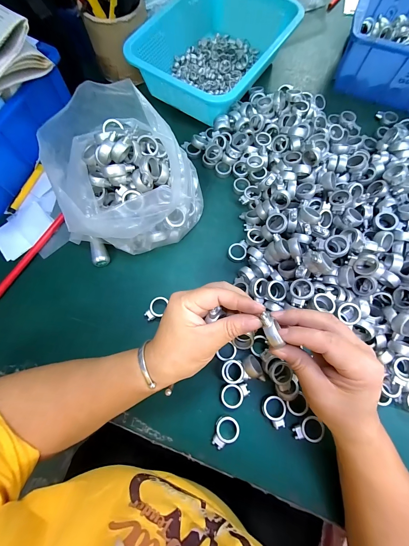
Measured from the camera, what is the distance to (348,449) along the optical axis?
0.680 ft

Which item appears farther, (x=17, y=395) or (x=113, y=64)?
(x=113, y=64)

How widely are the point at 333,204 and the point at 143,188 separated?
0.789 feet

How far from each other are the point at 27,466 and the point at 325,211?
1.327 feet

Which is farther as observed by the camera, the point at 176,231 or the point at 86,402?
the point at 176,231

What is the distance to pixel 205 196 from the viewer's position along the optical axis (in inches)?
14.45

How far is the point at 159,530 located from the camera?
0.187 meters

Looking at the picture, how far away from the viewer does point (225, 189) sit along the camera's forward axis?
1.209ft

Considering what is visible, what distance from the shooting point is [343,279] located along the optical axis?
28.0 centimetres

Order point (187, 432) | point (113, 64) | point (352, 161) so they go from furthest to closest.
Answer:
point (113, 64)
point (352, 161)
point (187, 432)

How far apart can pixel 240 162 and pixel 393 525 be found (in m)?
0.424

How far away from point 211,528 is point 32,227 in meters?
0.399

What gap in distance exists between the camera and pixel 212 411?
0.273 metres

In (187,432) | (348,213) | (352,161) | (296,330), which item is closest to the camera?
(296,330)

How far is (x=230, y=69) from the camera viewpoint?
0.418 m

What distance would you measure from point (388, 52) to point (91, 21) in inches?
17.32

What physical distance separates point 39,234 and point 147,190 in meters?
0.183

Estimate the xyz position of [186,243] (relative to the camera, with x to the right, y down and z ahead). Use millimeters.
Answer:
(-26, -42, 334)

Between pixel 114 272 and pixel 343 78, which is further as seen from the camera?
pixel 343 78

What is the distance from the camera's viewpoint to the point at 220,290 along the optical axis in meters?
0.208

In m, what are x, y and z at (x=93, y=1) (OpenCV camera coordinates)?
(-0.150, -0.367, 0.321)

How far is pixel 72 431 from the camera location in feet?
0.707

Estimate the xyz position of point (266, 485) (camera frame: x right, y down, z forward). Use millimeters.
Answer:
(68, 230, 256)
